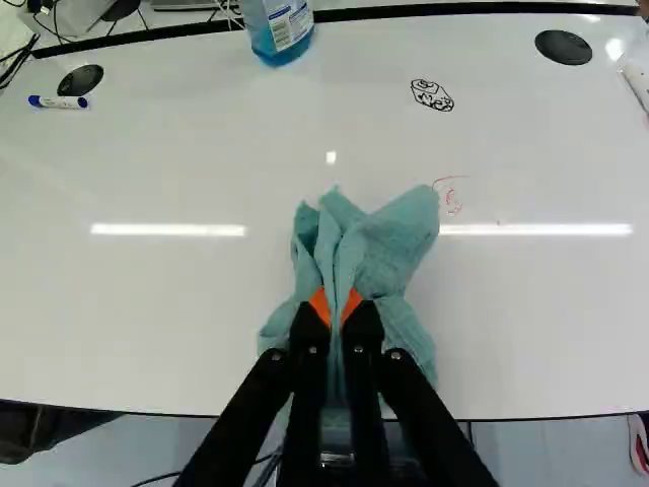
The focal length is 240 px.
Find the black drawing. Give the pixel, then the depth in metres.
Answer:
(433, 96), 0.348 metres

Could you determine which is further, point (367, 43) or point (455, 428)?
point (367, 43)

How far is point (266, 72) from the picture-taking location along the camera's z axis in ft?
1.275

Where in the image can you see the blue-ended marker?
(60, 101)

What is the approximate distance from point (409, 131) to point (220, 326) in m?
0.339

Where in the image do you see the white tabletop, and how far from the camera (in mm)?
(184,316), 261 mm

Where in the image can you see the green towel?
(395,238)

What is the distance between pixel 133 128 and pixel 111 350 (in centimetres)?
32.5

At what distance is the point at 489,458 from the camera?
2.583 ft

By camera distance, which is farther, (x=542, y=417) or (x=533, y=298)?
(x=533, y=298)

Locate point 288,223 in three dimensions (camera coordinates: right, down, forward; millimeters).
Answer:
(-55, -37, 294)

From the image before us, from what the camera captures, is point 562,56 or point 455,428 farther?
point 562,56

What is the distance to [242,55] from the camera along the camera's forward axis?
40.6 cm

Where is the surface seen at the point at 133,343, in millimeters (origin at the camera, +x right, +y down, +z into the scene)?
(-212, 95, 253)

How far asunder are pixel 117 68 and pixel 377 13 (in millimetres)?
478

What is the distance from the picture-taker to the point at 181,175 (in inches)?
12.99

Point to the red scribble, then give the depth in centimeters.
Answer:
(453, 203), 28.9 centimeters

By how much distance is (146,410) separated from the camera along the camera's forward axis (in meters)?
0.232

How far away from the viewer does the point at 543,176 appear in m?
0.293

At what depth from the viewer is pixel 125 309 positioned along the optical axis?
0.869 feet

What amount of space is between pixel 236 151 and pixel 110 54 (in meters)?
0.383

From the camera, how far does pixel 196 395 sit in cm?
23.6
